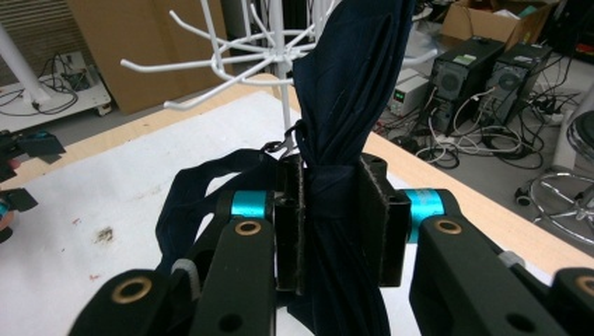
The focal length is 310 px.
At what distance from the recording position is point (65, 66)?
183.6 cm

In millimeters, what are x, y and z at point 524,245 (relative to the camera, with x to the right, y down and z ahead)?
(260, 90, 346)

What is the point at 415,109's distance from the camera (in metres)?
1.678

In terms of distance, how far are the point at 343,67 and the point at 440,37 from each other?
2.721m

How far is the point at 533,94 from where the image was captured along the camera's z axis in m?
1.631

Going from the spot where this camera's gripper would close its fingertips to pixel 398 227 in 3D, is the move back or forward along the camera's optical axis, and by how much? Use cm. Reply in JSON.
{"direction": "back", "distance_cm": 3.9}

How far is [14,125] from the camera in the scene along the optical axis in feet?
5.198

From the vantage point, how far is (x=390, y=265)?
0.077 meters

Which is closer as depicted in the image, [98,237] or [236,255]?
[236,255]

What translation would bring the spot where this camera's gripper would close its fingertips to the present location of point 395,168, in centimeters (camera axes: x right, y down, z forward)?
(13.7, -0.4, 33.8)

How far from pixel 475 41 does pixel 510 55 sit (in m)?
0.177

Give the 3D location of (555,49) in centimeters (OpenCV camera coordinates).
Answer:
(182.4, -83.1, 213.7)

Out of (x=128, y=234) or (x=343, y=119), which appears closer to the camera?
(x=343, y=119)

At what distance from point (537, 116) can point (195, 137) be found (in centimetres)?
183.6

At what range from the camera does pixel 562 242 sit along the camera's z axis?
350 mm

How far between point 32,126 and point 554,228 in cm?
250.8

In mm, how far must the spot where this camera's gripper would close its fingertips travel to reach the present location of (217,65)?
135

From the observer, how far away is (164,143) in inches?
19.35

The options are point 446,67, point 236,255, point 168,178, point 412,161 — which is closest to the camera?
point 236,255

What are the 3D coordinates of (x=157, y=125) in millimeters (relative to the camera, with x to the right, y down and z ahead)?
(-258, -77, 561)

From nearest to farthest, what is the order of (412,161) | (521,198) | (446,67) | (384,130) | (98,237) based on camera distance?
(98,237)
(412,161)
(521,198)
(446,67)
(384,130)

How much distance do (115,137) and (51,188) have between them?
0.471 feet

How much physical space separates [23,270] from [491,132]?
1.748 metres

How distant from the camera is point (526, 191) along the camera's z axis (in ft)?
3.802

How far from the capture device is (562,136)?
4.563ft

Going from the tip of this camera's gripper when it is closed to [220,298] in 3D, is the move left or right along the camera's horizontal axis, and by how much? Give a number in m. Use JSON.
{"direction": "left", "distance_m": 0.021}
